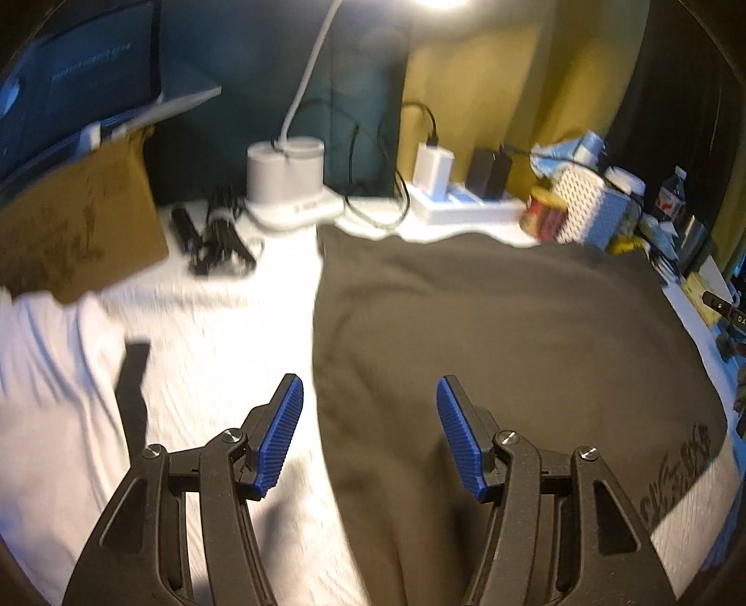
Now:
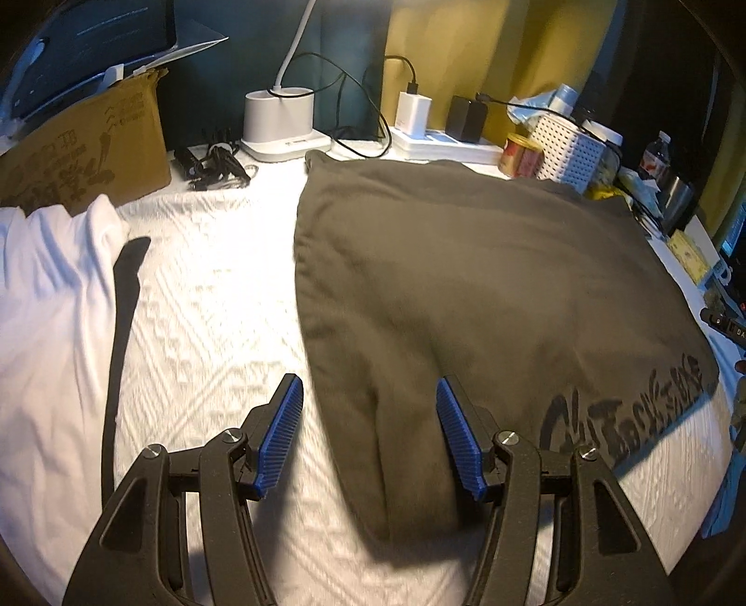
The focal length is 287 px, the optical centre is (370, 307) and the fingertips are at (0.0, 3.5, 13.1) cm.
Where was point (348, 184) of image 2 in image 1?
[364, 264]
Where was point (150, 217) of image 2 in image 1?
[148, 309]
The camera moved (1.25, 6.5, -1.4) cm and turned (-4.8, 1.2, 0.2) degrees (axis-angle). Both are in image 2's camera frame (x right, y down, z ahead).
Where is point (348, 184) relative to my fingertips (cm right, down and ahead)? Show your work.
Same point in image 1: (364, 264)
Lens distortion: too large to triangulate
Depth by eye ≈ 22.7 cm
Right of the camera ≈ -1.8 cm
Down from the camera ≈ -10.5 cm
From the fingertips = (right, down, depth) - fingertips = (-1.8, -10.5, 22.7) - (0.0, 3.5, 13.1) = (-1.8, -14.0, 9.6) cm
If I closed now, would that point be between the fingertips? no
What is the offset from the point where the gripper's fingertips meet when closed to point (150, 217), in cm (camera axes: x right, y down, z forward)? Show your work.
Same point in image 1: (148, 309)
Lens distortion: too large to triangulate
Depth by eye ≈ 18.7 cm
Right of the camera ≈ -19.4 cm
Down from the camera ≈ -7.9 cm
From the fingertips = (right, down, depth) - fingertips = (-19.4, -7.9, 18.7) - (0.0, 3.5, 13.1) = (-19.4, -11.4, 5.6) cm
If I closed now, would that point be between the fingertips? no
